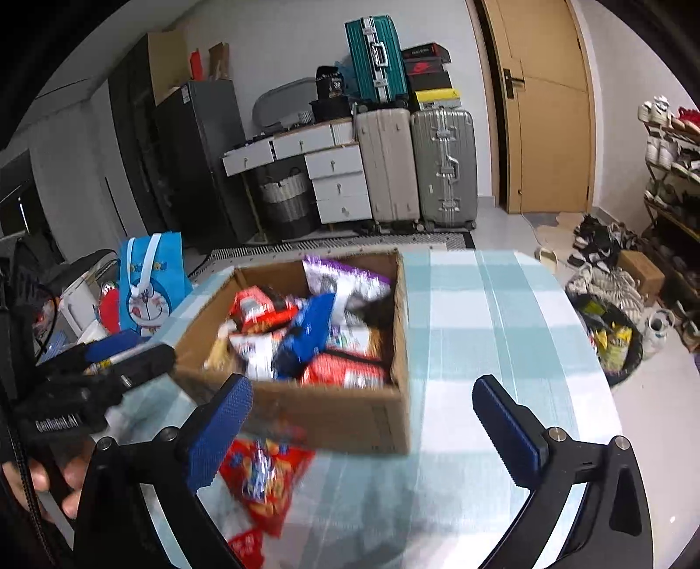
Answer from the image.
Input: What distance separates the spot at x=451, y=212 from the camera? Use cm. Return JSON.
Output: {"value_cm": 149}
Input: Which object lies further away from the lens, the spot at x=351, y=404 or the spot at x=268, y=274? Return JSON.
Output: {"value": "spot at x=268, y=274"}
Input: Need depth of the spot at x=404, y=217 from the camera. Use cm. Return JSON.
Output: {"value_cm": 160}
